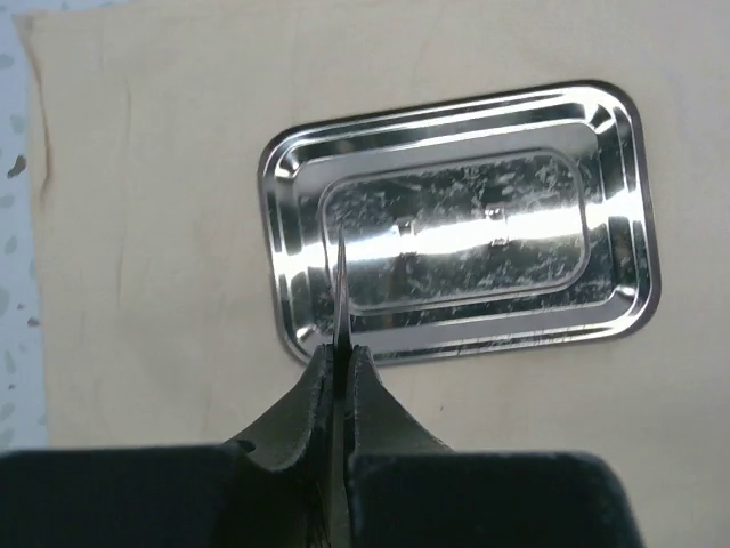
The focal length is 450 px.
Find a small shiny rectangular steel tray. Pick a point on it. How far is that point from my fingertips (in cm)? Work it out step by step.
Where the fingertips would meet: pixel (347, 351), depth ≈ 14.8 cm
Small shiny rectangular steel tray: pixel (493, 216), depth ≈ 28.9 cm
Ahead = object depth - fingertip depth = 28.9 - 14.8 = 14.1 cm
Right of the fingertips ≈ 8.7 cm
Down from the fingertips ≈ -6.4 cm
Straight-line distance = √(ahead² + right² + down²) = √(14.1² + 8.7² + (-6.4)²) = 17.8 cm
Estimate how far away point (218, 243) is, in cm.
30.8
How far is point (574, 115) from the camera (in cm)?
28.2
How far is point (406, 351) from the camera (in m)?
0.297
